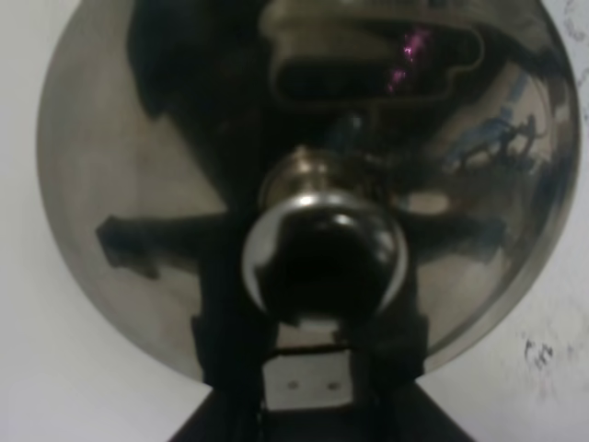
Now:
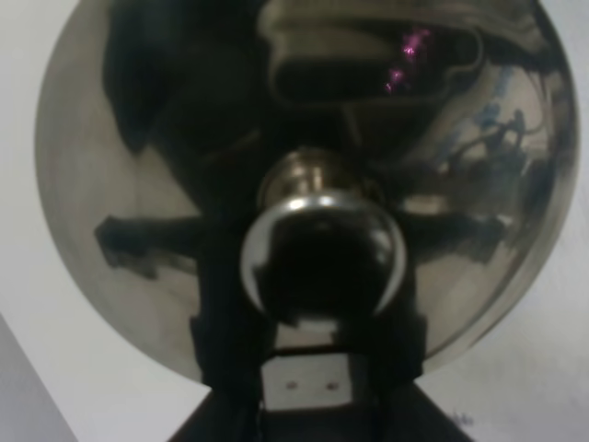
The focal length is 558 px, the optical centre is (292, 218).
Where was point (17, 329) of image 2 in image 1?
out of view
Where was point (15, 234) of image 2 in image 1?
out of view
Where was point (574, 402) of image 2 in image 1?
[504, 368]
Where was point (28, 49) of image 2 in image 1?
out of view
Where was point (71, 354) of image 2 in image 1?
out of view
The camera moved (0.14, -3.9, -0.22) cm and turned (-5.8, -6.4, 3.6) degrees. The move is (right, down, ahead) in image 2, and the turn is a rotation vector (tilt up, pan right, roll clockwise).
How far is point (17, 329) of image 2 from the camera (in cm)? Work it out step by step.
In image 1: out of view, so can't triangulate
Estimated depth ≈ 35.6 cm
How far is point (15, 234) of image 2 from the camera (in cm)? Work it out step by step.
In image 1: out of view, so can't triangulate
Estimated depth ≈ 31.7 cm
